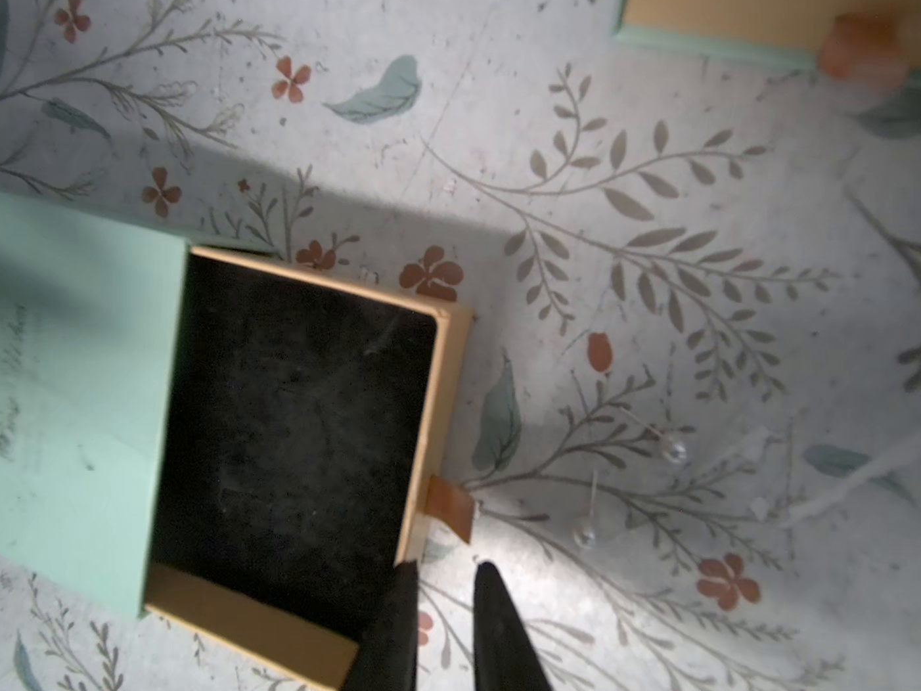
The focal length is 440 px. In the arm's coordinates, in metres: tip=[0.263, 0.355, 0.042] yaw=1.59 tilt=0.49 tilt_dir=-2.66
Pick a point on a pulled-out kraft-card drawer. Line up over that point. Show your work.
Pulled-out kraft-card drawer: at (247, 625)
Spot straight below the gripper: (478, 524)
Offset right in the image ~ -0.054 m
Offset up in the image ~ -0.019 m
Image right, in the arm's axes = (cos(yaw), sin(yaw)) = (cos(1.59), sin(1.59)) = (-0.019, 1.000)
Image up, in the arm's axes = (-sin(yaw), cos(yaw)) = (-1.000, -0.019)
Move = offset right * image right + offset up * image up = -0.054 * (-0.019, 1.000) + (-0.019) * (-1.000, -0.019) = (0.020, -0.054) m
New position = tip + move = (0.263, 0.355) + (0.020, -0.054) = (0.283, 0.301) m
Distance to move = sqrt(0.020**2 + (-0.054)**2) = 0.058 m
Lined up to begin with (within 0.02 m)? 0.058 >= 0.02, so no
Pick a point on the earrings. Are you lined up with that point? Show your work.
Earrings: at (674, 451)
Spot straight below the gripper: (478, 524)
Offset right in the image ~ 0.049 m
Offset up in the image ~ 0.024 m
Image right, in the arm's axes = (cos(yaw), sin(yaw)) = (cos(1.59), sin(1.59)) = (-0.019, 1.000)
Image up, in the arm's axes = (-sin(yaw), cos(yaw)) = (-1.000, -0.019)
Move = offset right * image right + offset up * image up = 0.049 * (-0.019, 1.000) + 0.024 * (-1.000, -0.019) = (-0.025, 0.049) m
New position = tip + move = (0.263, 0.355) + (-0.025, 0.049) = (0.238, 0.404) m
Distance to move = sqrt((-0.025)**2 + 0.049**2) = 0.055 m
Lined up (within 0.02 m)? 0.055 >= 0.02, so no
